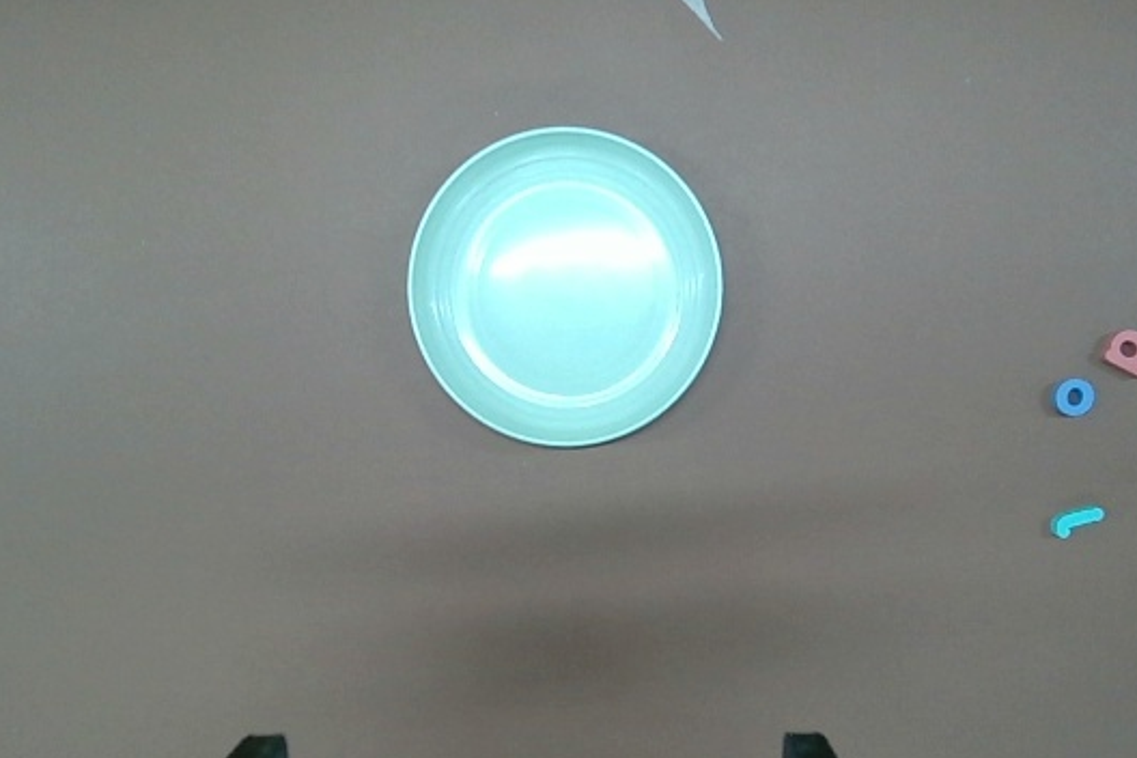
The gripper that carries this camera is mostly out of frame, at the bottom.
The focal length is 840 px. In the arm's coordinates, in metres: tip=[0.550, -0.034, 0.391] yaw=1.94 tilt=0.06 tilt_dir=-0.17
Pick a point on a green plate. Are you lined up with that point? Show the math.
Green plate: pixel (565, 287)
Where the gripper would land: (594, 444)
Offset right in the picture ≈ -0.018 m
Offset up in the picture ≈ 0.103 m
Picture right, in the arm's axes = (cos(yaw), sin(yaw)) = (cos(1.94), sin(1.94)) = (-0.361, 0.933)
Picture up, in the arm's axes = (-sin(yaw), cos(yaw)) = (-0.933, -0.361)
Move = offset right × picture right + offset up × picture up = -0.018 × (-0.361, 0.933) + 0.103 × (-0.933, -0.361) = (-0.090, -0.054) m
New position = tip + move = (0.550, -0.034) + (-0.090, -0.054) = (0.460, -0.088) m
Distance to move = √((-0.090)² + (-0.054)²) = 0.105 m
Lined up (within 0.02 m)? 0.105 ≥ 0.02, so no
